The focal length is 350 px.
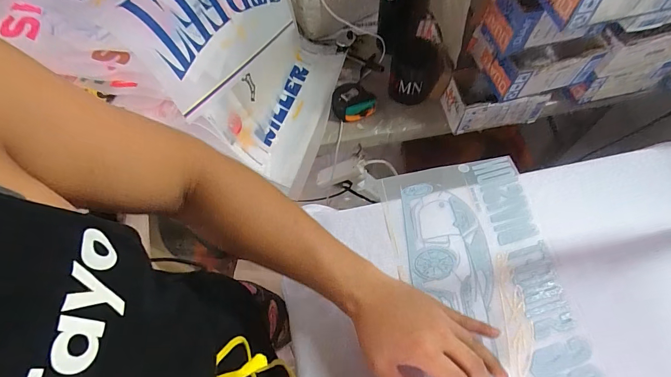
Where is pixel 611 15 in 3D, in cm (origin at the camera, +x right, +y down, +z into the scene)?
(32.6, -20.5, 41.7)

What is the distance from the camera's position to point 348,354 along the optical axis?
1.306 feet

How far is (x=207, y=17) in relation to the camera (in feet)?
1.579

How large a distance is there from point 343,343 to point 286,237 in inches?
6.01

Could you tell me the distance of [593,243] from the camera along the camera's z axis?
42.7 centimetres

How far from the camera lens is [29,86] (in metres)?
0.208

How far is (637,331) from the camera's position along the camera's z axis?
1.274 feet

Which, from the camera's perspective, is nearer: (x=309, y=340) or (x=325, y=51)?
(x=309, y=340)

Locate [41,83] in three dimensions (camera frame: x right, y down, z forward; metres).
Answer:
(-0.178, -0.064, 0.214)

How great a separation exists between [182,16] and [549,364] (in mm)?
592

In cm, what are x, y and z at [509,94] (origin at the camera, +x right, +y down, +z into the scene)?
(28.3, -15.4, 57.5)

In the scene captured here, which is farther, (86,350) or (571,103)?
(571,103)

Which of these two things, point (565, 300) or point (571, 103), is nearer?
point (565, 300)

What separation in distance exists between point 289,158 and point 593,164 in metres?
0.463

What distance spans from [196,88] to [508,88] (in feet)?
1.545

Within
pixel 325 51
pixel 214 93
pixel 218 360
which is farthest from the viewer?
pixel 325 51

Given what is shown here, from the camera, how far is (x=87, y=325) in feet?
0.584

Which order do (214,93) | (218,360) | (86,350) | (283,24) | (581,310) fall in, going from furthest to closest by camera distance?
(283,24)
(214,93)
(581,310)
(218,360)
(86,350)

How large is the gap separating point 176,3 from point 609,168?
610mm

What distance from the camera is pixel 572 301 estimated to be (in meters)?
0.401

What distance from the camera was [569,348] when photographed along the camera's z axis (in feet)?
1.246

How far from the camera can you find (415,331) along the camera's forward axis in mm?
327

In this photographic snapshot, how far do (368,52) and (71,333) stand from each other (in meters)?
0.729
